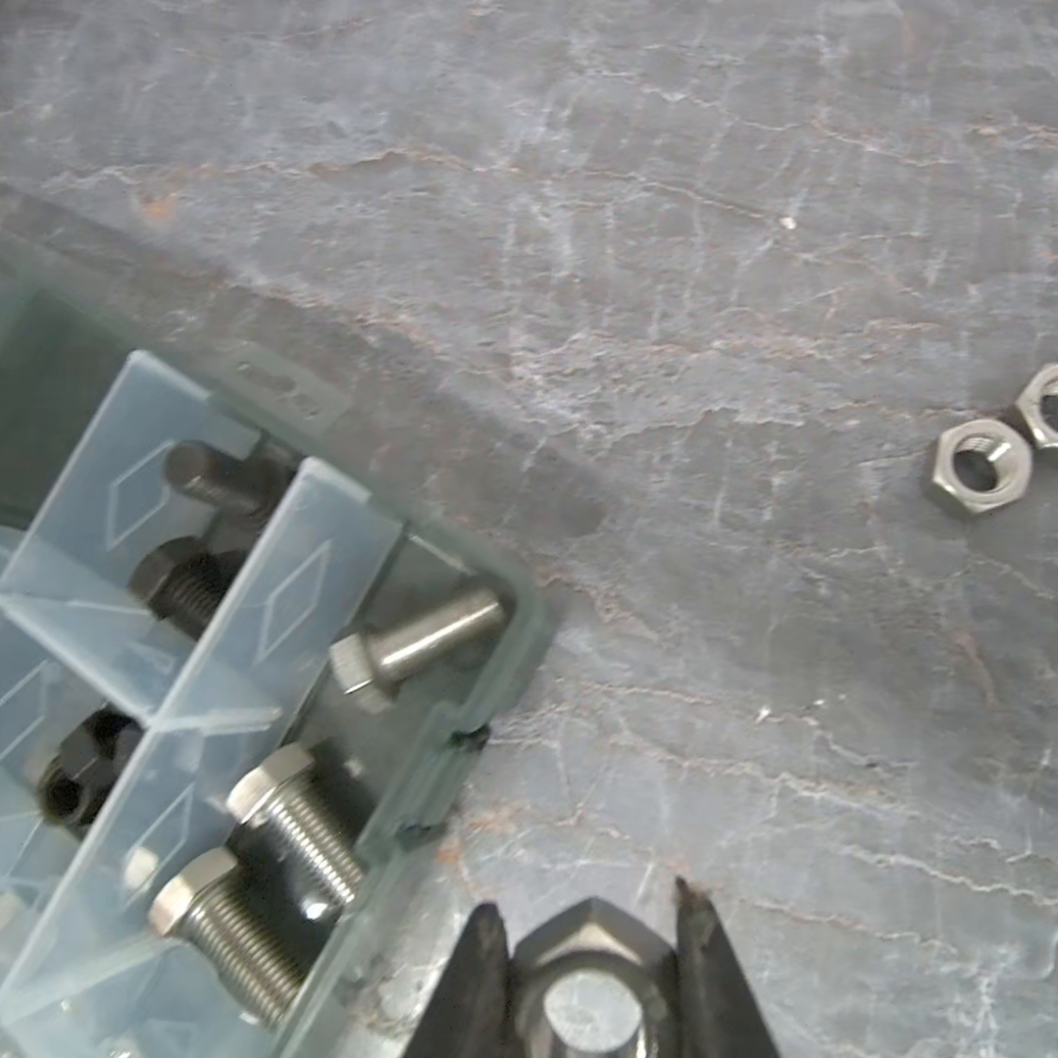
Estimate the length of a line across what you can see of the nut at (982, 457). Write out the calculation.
True size ≈ 2.6 cm
Opposite edges: (971, 514), (990, 419)
Size in the image = √((990 − 971)² + (514 − 419)²) = 97 px
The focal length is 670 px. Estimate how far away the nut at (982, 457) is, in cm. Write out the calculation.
Depth = focal length × true size / size in the image = 670 × 2.6 / 97 = 18.0 cm
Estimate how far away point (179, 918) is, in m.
0.187
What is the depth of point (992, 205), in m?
0.205
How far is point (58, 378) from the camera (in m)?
0.229
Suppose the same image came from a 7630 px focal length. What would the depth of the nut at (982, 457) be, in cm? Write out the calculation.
Depth = focal length × true size / size in the image = 7630 × 2.6 / 97 = 204.5 cm
